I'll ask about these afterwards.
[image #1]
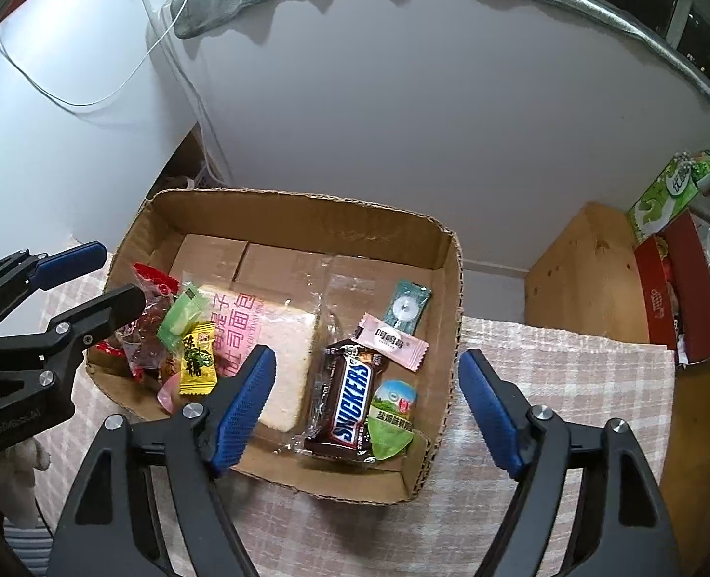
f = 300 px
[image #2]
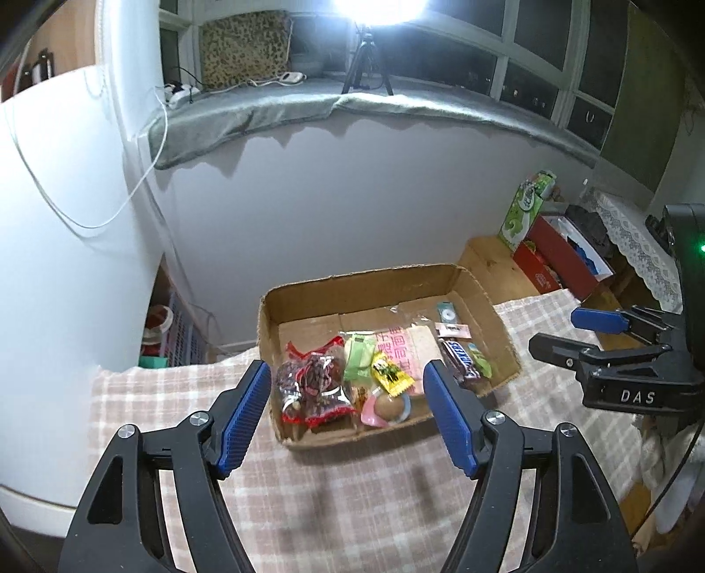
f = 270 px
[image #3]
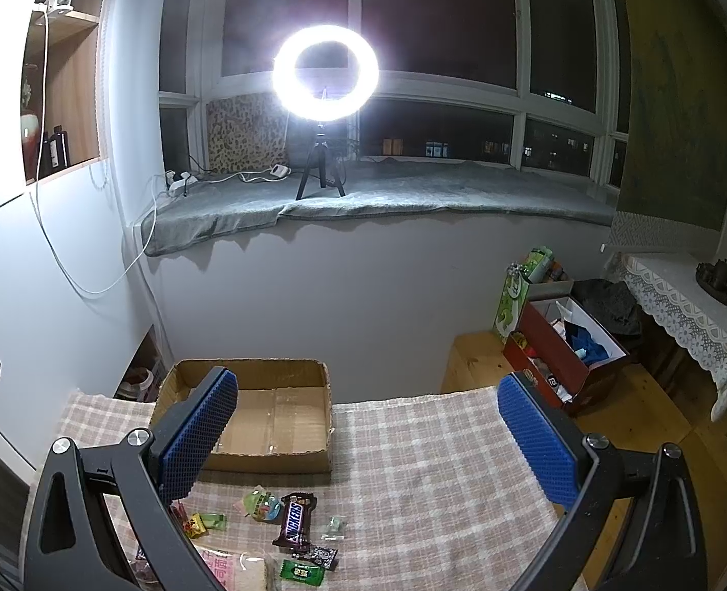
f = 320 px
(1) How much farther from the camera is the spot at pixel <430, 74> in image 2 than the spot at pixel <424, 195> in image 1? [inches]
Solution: 12.7
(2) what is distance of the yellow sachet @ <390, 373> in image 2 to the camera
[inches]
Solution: 9.6
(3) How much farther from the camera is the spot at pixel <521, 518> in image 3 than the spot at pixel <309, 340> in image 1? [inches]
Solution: 4.6
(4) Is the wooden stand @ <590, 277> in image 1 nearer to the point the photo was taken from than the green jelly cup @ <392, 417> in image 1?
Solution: nope
